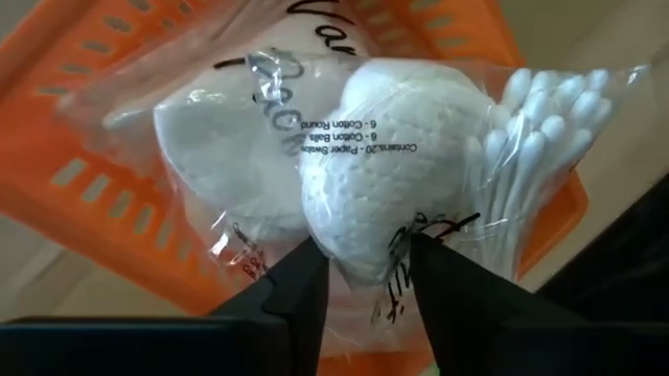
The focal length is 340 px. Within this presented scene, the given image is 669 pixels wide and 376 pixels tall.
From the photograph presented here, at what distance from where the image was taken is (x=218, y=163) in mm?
80

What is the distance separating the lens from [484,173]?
8.6cm

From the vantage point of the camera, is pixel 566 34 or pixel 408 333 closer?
pixel 408 333

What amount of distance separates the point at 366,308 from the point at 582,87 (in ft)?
0.274

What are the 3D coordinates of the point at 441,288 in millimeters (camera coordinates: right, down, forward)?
(24, 22, 77)

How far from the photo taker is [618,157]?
21.7cm

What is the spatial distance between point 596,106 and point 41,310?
8.03 inches

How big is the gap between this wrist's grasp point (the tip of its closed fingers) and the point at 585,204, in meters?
0.087

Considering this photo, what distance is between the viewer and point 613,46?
0.178 metres

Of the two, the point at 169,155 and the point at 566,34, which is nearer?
the point at 169,155

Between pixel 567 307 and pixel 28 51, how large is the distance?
303mm

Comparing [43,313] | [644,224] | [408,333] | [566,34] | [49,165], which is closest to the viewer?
[49,165]

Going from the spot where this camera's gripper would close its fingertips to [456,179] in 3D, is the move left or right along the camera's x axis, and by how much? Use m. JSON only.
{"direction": "right", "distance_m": 0.020}

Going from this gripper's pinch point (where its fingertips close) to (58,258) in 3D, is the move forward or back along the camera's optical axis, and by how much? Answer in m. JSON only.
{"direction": "forward", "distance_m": 0.018}

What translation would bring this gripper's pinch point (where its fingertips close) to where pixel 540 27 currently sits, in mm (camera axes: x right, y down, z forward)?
(87, -97, 49)

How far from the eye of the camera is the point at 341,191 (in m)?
0.077

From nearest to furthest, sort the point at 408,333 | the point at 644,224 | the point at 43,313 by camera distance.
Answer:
1. the point at 408,333
2. the point at 43,313
3. the point at 644,224

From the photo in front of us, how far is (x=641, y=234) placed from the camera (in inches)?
8.91

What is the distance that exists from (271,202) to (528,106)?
69 millimetres

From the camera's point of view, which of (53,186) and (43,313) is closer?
(53,186)

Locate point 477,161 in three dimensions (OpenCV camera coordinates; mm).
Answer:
(35, -7, 84)

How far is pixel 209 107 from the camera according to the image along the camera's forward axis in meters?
0.076

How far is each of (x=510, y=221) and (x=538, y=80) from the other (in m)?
0.038

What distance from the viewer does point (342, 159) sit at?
0.247 ft

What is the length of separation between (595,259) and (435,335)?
0.711 ft

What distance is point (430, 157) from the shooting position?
0.078 metres

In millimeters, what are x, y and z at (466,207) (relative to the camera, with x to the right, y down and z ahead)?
(35, 4, 90)
